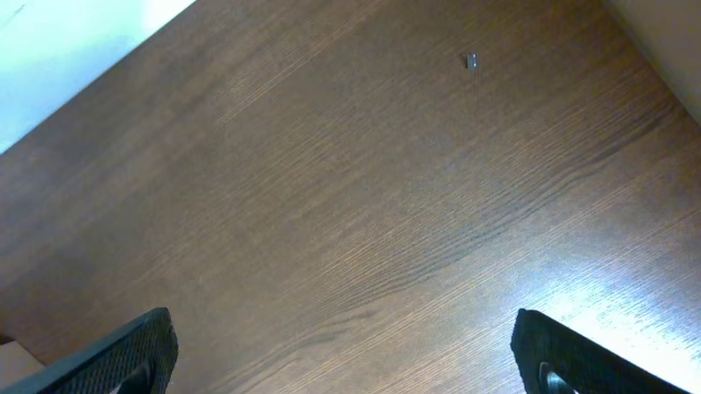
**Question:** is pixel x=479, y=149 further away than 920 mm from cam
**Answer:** No.

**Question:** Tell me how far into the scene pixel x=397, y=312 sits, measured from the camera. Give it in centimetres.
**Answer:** 38

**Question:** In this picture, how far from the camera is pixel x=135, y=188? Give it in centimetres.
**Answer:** 43

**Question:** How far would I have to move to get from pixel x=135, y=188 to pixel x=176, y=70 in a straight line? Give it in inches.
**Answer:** 6

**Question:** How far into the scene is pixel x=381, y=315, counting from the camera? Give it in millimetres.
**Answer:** 383

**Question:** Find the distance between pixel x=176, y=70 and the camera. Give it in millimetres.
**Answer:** 428

